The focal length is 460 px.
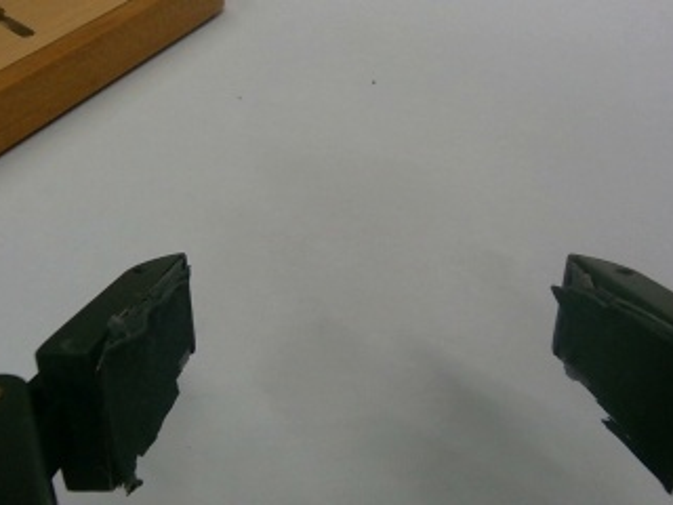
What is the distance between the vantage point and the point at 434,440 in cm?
11.6

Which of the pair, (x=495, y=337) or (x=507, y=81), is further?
(x=507, y=81)

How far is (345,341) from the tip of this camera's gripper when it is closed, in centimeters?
2.6

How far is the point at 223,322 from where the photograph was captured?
0.431 feet

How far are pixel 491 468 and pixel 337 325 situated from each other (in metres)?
0.05

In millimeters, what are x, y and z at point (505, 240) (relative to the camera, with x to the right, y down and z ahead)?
(56, -4, 151)

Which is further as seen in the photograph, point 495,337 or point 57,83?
point 57,83

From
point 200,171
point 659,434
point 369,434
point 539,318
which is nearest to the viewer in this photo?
point 659,434

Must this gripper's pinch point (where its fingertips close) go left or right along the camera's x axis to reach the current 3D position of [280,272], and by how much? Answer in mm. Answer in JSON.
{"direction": "left", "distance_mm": 25}

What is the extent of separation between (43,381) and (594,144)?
0.19 metres

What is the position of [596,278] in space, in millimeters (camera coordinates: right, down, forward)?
(46, 5, 81)

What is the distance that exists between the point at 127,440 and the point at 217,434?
50 mm

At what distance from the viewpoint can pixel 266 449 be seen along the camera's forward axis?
113mm

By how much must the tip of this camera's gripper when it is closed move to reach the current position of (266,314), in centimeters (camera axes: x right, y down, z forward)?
(-2.9, 1.2, 2.1)

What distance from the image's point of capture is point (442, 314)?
13.6 centimetres

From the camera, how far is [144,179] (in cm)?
16.0

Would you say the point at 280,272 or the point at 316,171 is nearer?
the point at 280,272

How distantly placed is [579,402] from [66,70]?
201mm

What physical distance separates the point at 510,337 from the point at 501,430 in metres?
0.03

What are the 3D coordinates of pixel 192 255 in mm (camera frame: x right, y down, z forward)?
(-45, 1, 143)

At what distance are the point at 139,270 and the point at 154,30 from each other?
5.76 inches

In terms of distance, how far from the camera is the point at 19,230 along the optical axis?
0.15 m

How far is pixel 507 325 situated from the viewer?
0.442 feet

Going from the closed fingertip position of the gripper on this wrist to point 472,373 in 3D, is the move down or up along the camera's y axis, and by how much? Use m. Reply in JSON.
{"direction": "down", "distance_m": 0.027}

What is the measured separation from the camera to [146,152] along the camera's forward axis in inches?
6.56

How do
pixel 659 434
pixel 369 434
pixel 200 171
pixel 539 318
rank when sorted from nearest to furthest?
pixel 659 434 → pixel 369 434 → pixel 539 318 → pixel 200 171

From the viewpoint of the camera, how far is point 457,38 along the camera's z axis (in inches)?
8.43
